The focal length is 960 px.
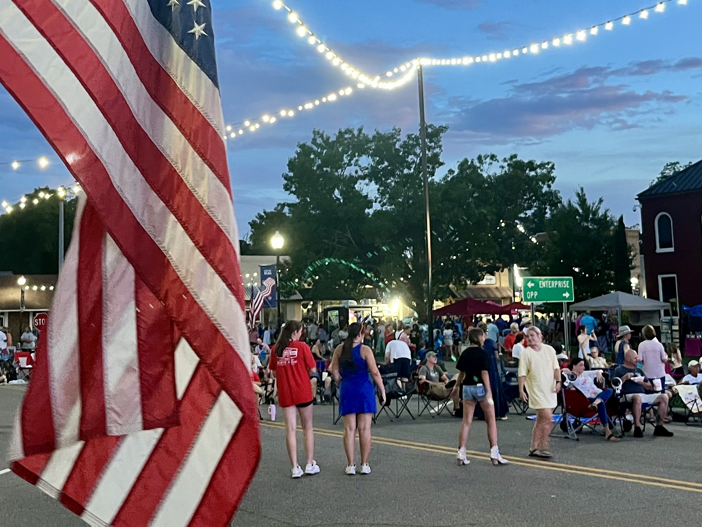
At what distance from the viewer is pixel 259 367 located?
2406 cm

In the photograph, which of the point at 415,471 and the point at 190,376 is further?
the point at 415,471

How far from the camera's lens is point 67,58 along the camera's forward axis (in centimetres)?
376

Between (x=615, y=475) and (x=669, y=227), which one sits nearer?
(x=615, y=475)

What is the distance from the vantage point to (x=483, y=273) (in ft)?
202

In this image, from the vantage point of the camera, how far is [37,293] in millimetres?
58062

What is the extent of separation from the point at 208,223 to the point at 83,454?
40.9 inches

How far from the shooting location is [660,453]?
13.3m

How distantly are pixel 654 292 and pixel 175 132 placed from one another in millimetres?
48341

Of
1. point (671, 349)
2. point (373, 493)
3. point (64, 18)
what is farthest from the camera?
point (671, 349)

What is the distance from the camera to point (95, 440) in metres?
3.86

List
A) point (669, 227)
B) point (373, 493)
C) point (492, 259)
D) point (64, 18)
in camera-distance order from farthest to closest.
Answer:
point (492, 259) > point (669, 227) > point (373, 493) > point (64, 18)

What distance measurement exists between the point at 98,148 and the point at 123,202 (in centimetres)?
24

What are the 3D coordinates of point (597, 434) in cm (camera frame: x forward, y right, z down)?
(1580, 399, 274)

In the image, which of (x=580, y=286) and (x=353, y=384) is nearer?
(x=353, y=384)

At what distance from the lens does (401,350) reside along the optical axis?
21240mm

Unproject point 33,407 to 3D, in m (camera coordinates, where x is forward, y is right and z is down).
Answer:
(3.77, -1.23, 0.56)

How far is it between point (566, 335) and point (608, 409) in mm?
15562

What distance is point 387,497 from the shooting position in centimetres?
997

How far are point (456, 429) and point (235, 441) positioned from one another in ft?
43.2

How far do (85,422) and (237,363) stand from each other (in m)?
0.63

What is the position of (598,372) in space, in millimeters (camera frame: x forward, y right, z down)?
(15751, 4021, 1740)

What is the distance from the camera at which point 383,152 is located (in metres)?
62.5
